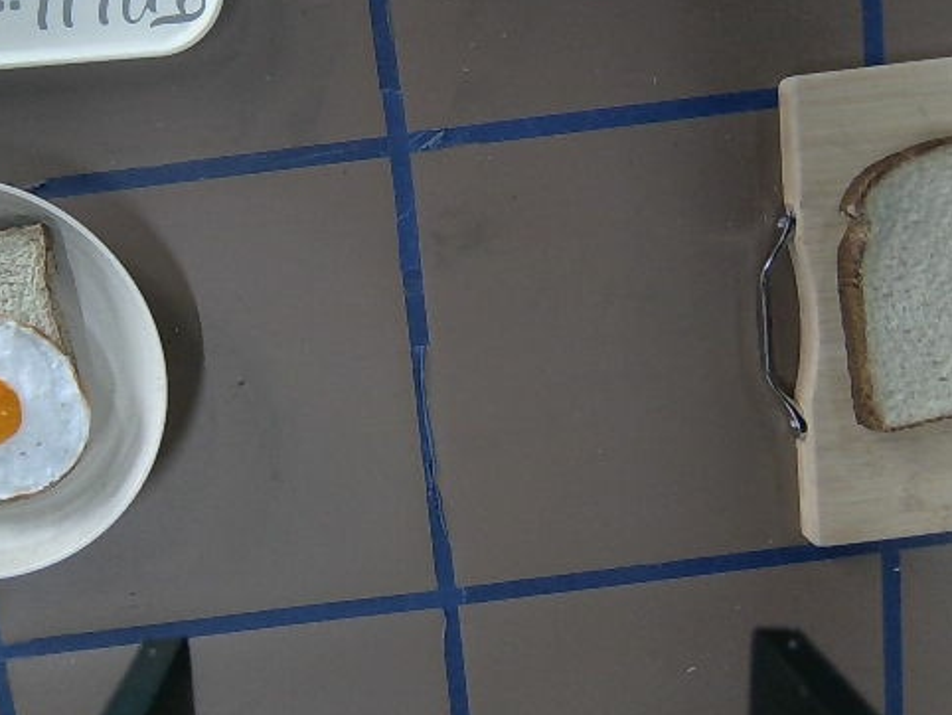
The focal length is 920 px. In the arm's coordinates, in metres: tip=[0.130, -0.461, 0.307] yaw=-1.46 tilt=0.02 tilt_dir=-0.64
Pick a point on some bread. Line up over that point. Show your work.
Bread: at (931, 261)
Going straight down, the gripper lands at: (413, 378)
Offset right in the image ≈ 0.249 m
Offset up in the image ≈ 0.055 m
Image right, in the arm's axes = (cos(yaw), sin(yaw)) = (cos(-1.46), sin(-1.46)) = (0.111, -0.994)
Image up, in the arm's axes = (-sin(yaw), cos(yaw)) = (0.994, 0.111)
Move = offset right * image right + offset up * image up = 0.249 * (0.111, -0.994) + 0.055 * (0.994, 0.111) = (0.082, -0.241) m
Target = tip + move = (0.130, -0.461) + (0.082, -0.241) = (0.212, -0.702) m
Distance to move = sqrt(0.082^2 + (-0.241)^2) = 0.255 m
Lined up already (within 0.02 m)? 0.255 >= 0.02, so no
